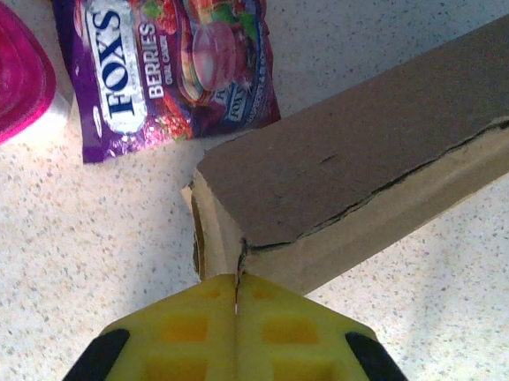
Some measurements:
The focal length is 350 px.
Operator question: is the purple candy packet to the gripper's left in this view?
yes
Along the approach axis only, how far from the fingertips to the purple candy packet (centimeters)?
18.9 cm
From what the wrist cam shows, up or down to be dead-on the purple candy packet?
up
